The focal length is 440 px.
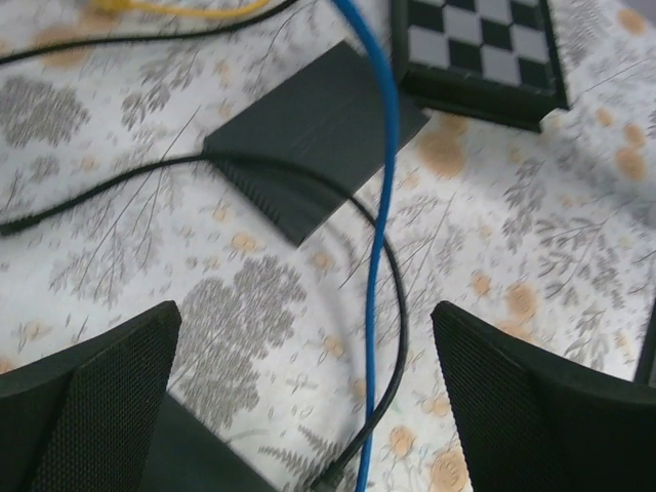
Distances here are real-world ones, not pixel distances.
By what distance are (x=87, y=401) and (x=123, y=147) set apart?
0.868 ft

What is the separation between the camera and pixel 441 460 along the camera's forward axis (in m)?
0.30

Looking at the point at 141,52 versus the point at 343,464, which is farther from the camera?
the point at 141,52

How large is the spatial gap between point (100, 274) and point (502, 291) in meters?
0.30

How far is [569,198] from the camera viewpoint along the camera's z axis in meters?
0.42

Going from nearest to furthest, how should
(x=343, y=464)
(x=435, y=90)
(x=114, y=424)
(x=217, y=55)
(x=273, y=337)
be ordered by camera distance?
1. (x=114, y=424)
2. (x=343, y=464)
3. (x=273, y=337)
4. (x=217, y=55)
5. (x=435, y=90)

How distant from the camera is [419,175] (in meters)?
0.38

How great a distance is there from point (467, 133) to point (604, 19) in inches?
11.43

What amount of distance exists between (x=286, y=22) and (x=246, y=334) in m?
0.28

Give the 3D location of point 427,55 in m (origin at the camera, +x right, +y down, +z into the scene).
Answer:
(0.084, -0.161, 0.375)

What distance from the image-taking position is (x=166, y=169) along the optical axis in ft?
1.03

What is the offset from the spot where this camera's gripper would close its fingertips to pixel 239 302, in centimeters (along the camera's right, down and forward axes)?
(-5.3, 1.8, 14.8)

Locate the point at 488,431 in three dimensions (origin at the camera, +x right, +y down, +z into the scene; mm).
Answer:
(38, 44, 105)

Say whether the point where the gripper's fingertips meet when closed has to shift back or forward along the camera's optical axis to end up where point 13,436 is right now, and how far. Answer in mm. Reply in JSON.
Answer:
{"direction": "back", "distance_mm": 83}

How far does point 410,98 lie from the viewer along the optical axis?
1.217 ft

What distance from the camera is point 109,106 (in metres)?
0.32

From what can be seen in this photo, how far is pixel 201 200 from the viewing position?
314 millimetres

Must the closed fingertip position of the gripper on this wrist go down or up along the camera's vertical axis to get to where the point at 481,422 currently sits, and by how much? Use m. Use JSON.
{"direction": "down", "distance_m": 0.024}

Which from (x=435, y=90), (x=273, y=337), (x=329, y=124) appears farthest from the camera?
(x=435, y=90)

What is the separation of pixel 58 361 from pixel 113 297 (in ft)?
0.66

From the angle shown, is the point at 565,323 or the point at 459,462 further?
the point at 565,323

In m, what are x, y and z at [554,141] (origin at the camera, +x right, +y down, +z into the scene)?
(0.221, -0.102, 0.438)

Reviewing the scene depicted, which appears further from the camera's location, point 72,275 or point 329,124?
point 329,124

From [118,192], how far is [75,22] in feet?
0.49

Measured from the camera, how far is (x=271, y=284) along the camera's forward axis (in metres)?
0.31

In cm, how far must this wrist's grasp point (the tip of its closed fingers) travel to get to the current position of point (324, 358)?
16.2

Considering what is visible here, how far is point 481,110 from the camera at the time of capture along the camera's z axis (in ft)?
1.35
